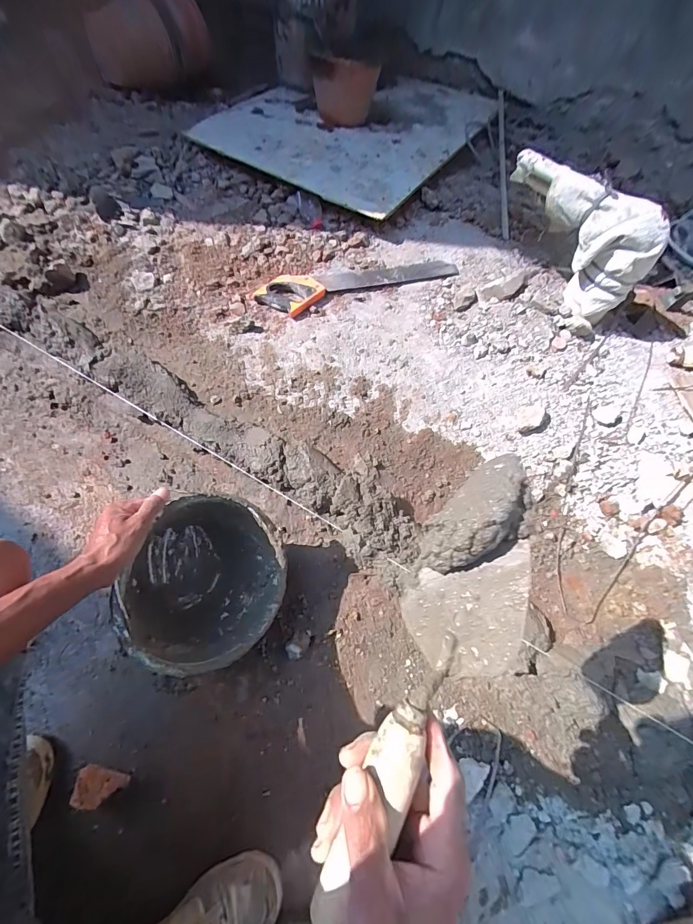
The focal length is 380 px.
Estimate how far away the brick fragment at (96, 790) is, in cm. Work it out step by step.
Edges: (78, 770), (128, 784)
Actual size: about 7.8 cm
Size in the image = sqrt((128 - 78)^2 + (784 - 770)^2) = 52 px
Distance = focal length * actual size / size in the image = 380 * 7.8 / 52 = 57.0 cm
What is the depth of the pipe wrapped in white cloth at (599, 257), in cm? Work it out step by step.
Edges: (510, 177), (667, 244)
Actual size: about 40.2 cm
Size in the image = sqrt((667 - 510)^2 + (244 - 177)^2) = 171 px
Distance = focal length * actual size / size in the image = 380 * 40.2 / 171 = 89.3 cm
